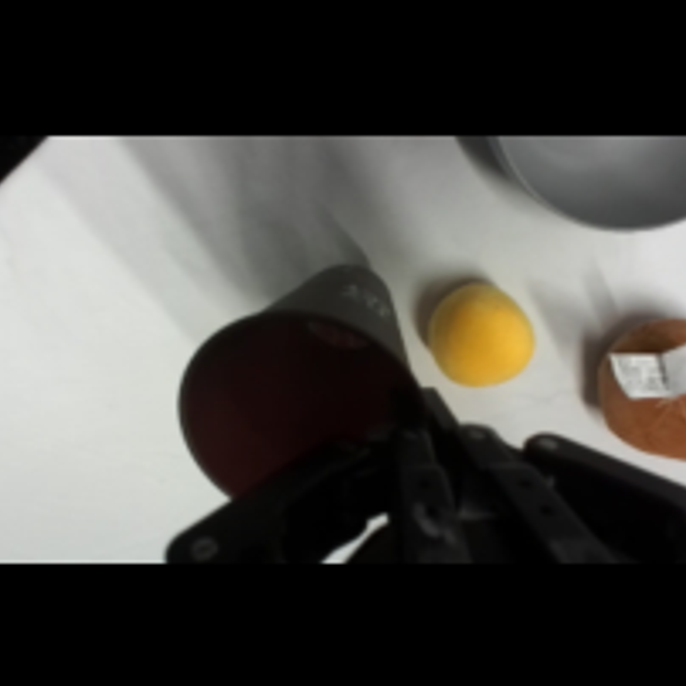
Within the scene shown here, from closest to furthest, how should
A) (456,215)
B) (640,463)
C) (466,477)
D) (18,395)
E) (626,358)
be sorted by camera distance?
(466,477) < (626,358) < (456,215) < (18,395) < (640,463)

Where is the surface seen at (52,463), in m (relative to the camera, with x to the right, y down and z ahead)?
(-0.238, 0.099, 0.337)

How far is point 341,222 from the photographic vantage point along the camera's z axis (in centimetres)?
27.4

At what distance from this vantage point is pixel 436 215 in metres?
0.274

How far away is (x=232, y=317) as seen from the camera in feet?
0.973

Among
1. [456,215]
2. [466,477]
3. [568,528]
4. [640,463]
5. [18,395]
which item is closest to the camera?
[568,528]

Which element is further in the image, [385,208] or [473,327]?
[385,208]

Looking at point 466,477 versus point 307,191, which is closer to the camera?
point 466,477

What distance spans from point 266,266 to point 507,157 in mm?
160

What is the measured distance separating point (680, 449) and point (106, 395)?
0.404 m

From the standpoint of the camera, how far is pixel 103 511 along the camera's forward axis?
356mm

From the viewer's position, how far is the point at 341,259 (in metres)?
0.282

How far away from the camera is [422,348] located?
0.308 metres

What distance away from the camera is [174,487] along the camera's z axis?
0.349 metres

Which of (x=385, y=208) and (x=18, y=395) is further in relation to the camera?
(x=18, y=395)

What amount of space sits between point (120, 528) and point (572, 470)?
1.274 ft

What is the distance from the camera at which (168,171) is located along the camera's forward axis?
0.261 m

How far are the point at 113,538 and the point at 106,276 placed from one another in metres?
0.242

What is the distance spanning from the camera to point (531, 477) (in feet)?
0.295

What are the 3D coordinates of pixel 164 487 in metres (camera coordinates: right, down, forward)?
(-0.152, 0.124, 0.349)

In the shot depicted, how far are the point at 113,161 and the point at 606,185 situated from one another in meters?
0.299

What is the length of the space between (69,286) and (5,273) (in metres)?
0.041

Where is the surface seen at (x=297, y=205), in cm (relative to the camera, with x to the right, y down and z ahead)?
(-3.0, -8.9, 26.9)
